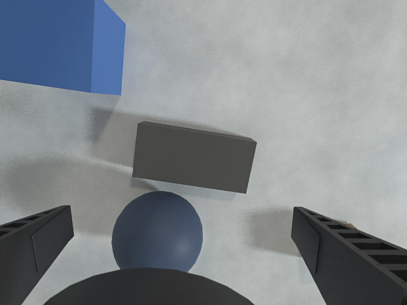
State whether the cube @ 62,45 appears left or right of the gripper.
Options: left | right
left
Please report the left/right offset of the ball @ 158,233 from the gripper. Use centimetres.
left: 1.9 cm
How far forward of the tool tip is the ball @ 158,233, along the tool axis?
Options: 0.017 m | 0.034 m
0.034 m
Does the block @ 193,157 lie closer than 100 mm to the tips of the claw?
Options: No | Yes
Yes
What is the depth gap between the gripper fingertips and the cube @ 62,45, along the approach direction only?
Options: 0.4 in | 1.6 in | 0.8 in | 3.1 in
1.6 in
